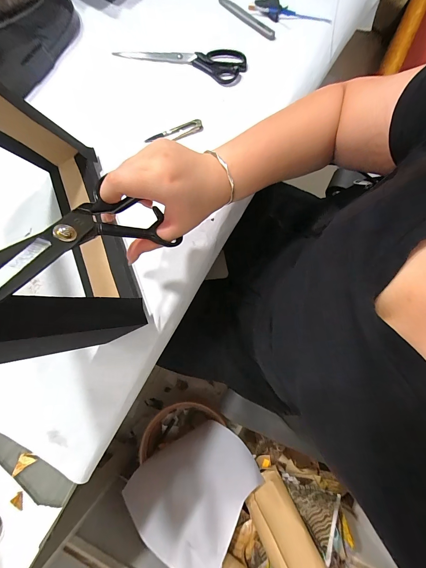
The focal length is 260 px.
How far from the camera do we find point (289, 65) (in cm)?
59.2

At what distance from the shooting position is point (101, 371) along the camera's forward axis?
0.372 m

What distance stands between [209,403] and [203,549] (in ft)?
1.681

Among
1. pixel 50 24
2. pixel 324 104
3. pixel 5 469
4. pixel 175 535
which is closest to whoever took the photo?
pixel 324 104

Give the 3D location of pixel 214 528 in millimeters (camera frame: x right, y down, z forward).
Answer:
(6, 491, 539)

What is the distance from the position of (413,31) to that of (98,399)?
1.782 metres

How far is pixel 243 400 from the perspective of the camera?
0.513m

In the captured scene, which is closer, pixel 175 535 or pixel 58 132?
pixel 58 132

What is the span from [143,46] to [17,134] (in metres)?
0.674

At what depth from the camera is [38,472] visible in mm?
354

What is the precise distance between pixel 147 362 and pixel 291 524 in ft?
1.649

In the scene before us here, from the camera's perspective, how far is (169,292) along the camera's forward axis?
1.269ft

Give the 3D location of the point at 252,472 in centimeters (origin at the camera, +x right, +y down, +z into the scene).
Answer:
(9.1, 42.4, 59.3)

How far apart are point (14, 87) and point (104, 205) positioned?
1.510 feet

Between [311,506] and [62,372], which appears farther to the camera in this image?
[311,506]

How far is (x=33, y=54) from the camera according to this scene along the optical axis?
458 millimetres

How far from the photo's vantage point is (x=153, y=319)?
387 mm

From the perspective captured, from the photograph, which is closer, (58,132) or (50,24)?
(58,132)

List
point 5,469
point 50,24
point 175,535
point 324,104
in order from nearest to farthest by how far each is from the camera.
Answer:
point 324,104 → point 5,469 → point 50,24 → point 175,535

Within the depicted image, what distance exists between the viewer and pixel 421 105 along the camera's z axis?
22.4 cm

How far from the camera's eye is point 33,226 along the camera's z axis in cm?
42.5

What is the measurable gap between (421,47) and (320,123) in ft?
4.585

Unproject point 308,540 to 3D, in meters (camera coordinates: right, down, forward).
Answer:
(0.201, 0.529, 0.539)
